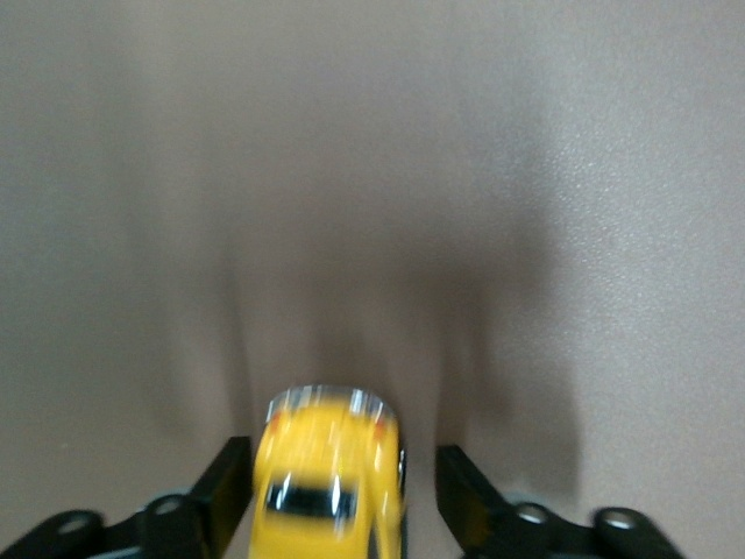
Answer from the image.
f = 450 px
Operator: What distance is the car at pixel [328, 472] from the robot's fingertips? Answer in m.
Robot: Looks like 0.044 m.
